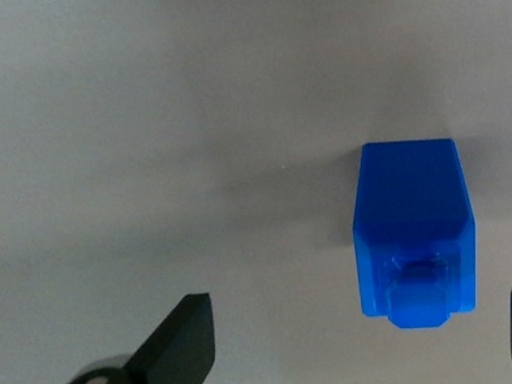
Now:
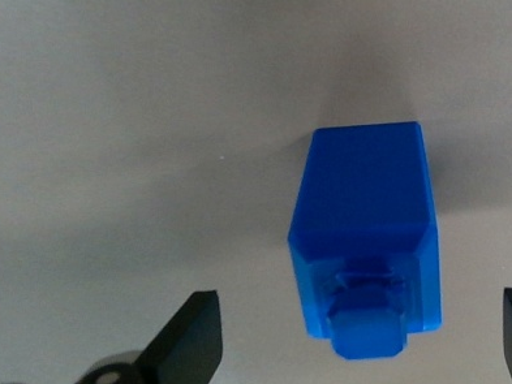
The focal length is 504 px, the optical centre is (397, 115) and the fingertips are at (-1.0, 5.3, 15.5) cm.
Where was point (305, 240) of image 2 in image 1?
[367, 227]
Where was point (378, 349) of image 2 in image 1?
[426, 321]
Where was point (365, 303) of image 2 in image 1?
[418, 280]
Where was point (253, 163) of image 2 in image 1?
[309, 172]
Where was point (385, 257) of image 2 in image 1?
[432, 244]
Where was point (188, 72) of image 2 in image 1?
[260, 91]
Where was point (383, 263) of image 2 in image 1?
[430, 249]
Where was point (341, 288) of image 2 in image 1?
[396, 269]
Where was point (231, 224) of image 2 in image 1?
[287, 226]
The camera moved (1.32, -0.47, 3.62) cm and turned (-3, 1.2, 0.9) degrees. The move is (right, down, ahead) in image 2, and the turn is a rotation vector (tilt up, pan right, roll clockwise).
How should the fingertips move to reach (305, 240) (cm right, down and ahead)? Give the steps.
In image 1: (367, 227)
Lens distortion: small
Without the rotation = (367, 227) rotated by (3, -1.2, -0.9) degrees = (358, 200)
Parallax in x = 358 - 305 = 53 px
Pixels from centre = 358 - 397 = -39 px
Depth = (focal length * move right - pixels from centre * move ahead) / parallax = (504 * 1.32 - (-39) * 3.62) / 53 = (665.28 - (-141.18)) / 53 = 806.46 / 53 = 15.2 cm
Right of the camera = (x - centre x) * depth / focal length = (305 - 397) * 15.2 / 504 = -2.8 cm
Down from the camera = (y - centre y) * depth / focal length = (240 - 115) * 15.2 / 504 = 3.8 cm
From the fingertips = (right, down, depth) - fingertips = (-2.8, 3.8, 15.2) - (-1.0, 5.3, 15.5) = (-1.8, -1.5, -0.3) cm
Between the fingers? maybe
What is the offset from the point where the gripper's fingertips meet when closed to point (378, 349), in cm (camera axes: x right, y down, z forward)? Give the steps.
In image 1: (426, 321)
Lens distortion: small
Without the rotation = (426, 321) rotated by (3, -1.2, -0.9) degrees = (418, 290)
Parallax in y = 290 - 349 = -59 px
Pixels from centre = 290 - 115 = 175 px
Depth = (focal length * move down - pixels from centre * move ahead) / parallax = (504 * (-0.47) - 175 * 3.62) / (-59) = (-236.88 - 633.5) / (-59) = -870.38 / (-59) = 14.8 cm
Right of the camera = (x - centre x) * depth / focal length = (378 - 397) * 14.8 / 504 = -0.6 cm
Down from the camera = (y - centre y) * depth / focal length = (349 - 115) * 14.8 / 504 = 6.9 cm
From the fingertips = (right, down, depth) - fingertips = (-0.6, 6.9, 14.8) - (-1.0, 5.3, 15.5) = (0.4, 1.6, -0.7) cm
Between the fingers? maybe
